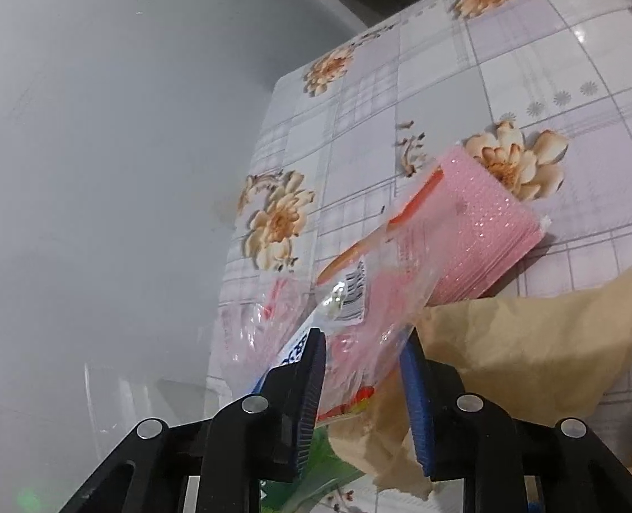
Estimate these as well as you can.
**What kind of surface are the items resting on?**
A table with a floral, checked covering

**Of the two, the spot at (x=374, y=220) and the spot at (x=469, y=257), which one is farther back? Tell me briefly.**
The spot at (x=374, y=220) lies farther out.

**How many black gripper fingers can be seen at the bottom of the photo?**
There are two black gripper fingers.

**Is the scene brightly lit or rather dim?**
The scene is rather dim, with soft, muted light.

**What depth does the camera see the spot at (x=135, y=41) at? Tell me briefly.**
The spot at (x=135, y=41) sits about 18.1 inches away.

**Give the depth of the table @ (x=603, y=111) relative to the camera. Tell me briefly.**
It's 6.1 inches away.

